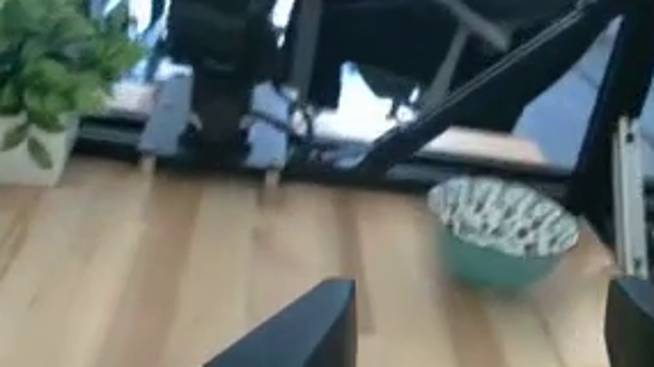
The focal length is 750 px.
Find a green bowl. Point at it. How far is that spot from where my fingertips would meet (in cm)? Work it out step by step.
Where the fingertips would meet: at (487, 316), depth ≈ 11.0 cm
Green bowl: at (496, 212), depth ≈ 63.8 cm
Ahead = object depth - fingertip depth = 63.8 - 11.0 = 52.8 cm
Right of the fingertips ≈ 5.7 cm
Down from the fingertips ≈ 0.3 cm
Straight-line distance = sqrt(ahead^2 + right^2 + down^2) = sqrt(52.8^2 + 5.7^2 + 0.3^2) = 53.1 cm
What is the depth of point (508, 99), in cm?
75.3
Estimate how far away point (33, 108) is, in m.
0.518
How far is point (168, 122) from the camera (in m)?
0.677
